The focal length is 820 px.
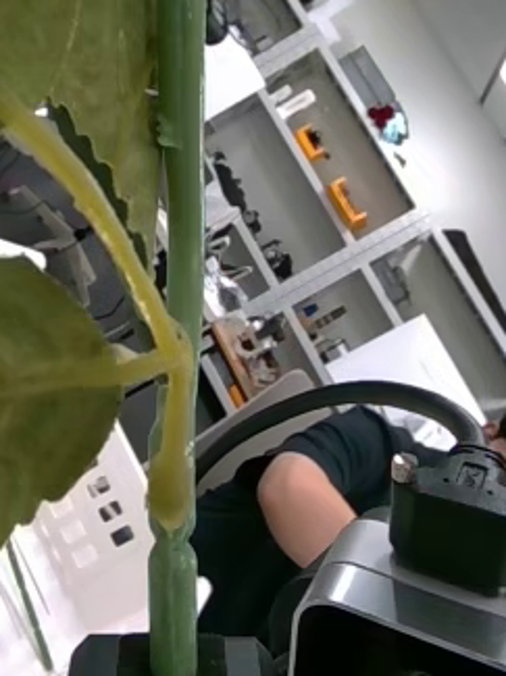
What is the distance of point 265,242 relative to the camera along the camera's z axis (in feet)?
18.665

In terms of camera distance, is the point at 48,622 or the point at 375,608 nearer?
the point at 375,608

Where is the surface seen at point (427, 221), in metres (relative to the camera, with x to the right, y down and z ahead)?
(1.131, -0.770, 5.394)

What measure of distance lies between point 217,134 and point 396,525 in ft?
19.053

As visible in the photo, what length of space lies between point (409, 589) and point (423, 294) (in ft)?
17.850

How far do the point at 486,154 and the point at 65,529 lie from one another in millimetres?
5176

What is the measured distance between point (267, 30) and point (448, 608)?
5.885 m

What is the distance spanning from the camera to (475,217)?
5.452m

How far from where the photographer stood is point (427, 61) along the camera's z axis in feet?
18.016

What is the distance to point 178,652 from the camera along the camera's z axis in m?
0.098

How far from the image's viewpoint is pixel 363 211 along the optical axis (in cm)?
553.9

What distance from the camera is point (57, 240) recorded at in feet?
12.614

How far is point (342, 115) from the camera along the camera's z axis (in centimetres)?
556.5

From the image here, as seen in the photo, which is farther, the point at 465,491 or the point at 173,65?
the point at 465,491

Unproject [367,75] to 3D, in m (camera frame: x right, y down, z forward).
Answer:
(0.781, -1.796, 5.511)

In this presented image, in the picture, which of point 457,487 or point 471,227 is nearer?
point 457,487

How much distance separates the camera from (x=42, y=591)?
71.2cm
